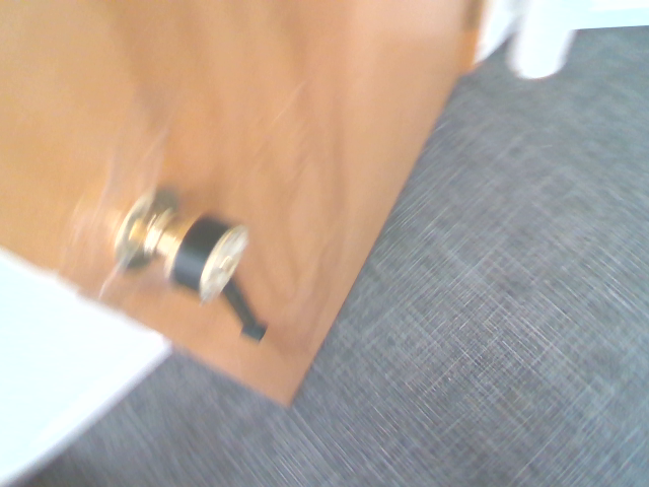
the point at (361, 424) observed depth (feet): 4.1
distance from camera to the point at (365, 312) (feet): 4.3
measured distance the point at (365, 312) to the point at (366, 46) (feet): 2.4
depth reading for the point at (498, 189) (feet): 4.6
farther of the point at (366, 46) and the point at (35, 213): point at (366, 46)
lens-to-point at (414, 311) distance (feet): 4.3
